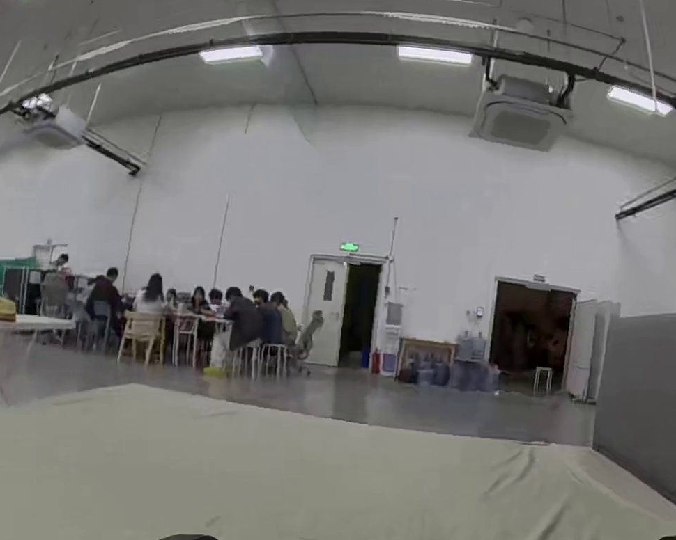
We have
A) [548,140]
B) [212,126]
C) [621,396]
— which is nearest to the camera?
[621,396]

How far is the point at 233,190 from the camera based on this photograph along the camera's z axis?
26.839ft

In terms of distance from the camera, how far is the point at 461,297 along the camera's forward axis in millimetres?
7018

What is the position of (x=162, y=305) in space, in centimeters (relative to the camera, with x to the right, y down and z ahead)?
(-251.4, 40.5, 540.2)

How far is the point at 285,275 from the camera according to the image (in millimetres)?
7696

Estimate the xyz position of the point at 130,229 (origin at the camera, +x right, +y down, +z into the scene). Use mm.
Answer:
(-4797, -1101, 8573)

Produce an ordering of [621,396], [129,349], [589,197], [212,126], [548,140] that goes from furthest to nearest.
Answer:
[212,126] → [589,197] → [129,349] → [548,140] → [621,396]

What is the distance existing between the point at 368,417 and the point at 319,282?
415.9 centimetres

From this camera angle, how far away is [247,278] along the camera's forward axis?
308.37 inches

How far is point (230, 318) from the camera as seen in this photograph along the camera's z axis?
5.07m

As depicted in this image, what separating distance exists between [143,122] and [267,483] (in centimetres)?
1041.4

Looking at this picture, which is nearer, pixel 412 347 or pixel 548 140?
pixel 548 140

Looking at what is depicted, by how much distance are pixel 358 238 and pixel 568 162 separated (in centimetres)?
452.2

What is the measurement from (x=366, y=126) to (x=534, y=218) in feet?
12.46

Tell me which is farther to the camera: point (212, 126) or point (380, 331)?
point (212, 126)

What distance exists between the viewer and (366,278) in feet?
25.09

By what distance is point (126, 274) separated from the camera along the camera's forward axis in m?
8.42

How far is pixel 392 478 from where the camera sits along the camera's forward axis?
2.830 feet

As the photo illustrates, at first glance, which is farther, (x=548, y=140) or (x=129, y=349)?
(x=129, y=349)

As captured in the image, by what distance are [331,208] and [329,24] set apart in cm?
341.1

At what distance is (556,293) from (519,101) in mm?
4579

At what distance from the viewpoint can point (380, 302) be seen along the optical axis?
721.2cm

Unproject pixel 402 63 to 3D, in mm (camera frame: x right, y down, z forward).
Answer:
(913, -3638, 6389)
